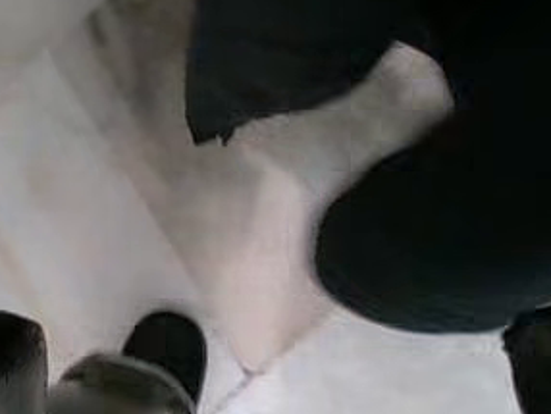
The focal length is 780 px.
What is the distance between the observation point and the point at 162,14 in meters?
0.639

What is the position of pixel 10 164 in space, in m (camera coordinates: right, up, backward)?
(-0.219, 0.036, -0.623)

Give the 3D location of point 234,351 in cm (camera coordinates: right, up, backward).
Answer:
(-3.5, -11.9, -63.6)

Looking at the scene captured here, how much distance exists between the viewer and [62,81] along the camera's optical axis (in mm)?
629

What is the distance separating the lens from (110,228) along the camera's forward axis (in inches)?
24.81

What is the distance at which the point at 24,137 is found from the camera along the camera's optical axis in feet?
2.049

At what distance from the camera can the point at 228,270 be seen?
638mm

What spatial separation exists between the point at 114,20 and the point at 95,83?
0.054 meters

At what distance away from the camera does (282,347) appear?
25.18 inches

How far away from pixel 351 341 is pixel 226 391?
11.1 centimetres

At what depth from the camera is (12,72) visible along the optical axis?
2.049 feet

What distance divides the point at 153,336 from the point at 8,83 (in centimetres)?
24.0

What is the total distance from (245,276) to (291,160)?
102 mm

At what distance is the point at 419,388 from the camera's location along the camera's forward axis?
0.650m

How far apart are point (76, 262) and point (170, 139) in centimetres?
12.8

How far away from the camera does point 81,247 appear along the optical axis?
62.8 centimetres

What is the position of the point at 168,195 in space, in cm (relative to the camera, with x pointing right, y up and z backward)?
(-8.9, 1.0, -63.5)

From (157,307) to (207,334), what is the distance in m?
0.047
